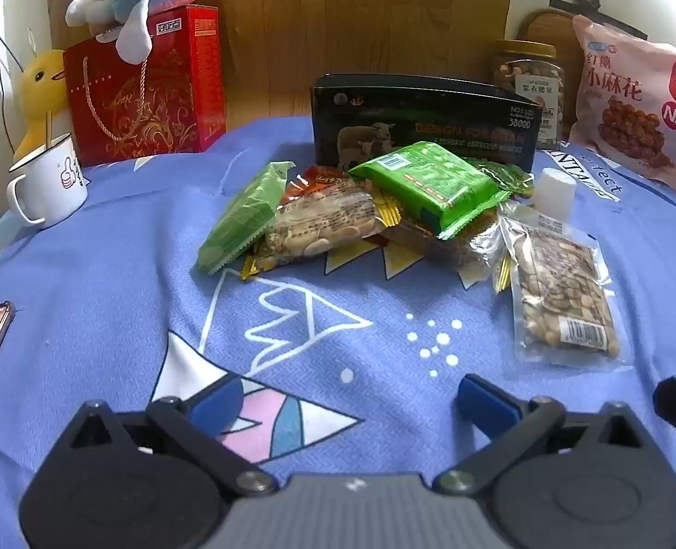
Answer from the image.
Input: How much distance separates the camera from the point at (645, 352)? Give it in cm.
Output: 13.9 centimetres
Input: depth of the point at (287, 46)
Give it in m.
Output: 0.407 metres
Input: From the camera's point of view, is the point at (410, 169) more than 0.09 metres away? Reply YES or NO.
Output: YES
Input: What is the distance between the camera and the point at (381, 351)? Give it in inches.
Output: 6.2 inches
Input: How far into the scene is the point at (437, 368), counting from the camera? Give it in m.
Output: 0.150 metres
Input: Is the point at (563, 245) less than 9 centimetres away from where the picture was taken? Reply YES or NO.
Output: NO
